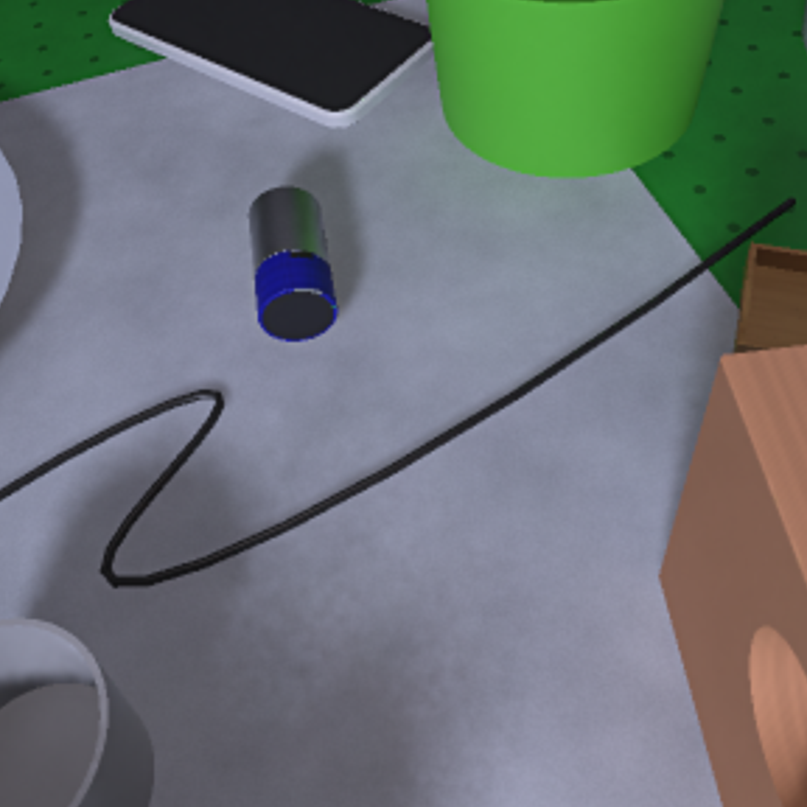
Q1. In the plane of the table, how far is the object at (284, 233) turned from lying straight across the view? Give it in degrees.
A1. 80

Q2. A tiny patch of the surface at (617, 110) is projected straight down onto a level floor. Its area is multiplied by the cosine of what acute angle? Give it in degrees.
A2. 87

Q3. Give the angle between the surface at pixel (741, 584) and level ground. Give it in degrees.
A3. 90

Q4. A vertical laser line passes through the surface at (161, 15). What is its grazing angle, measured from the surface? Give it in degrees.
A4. 90

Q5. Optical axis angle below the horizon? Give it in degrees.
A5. 55

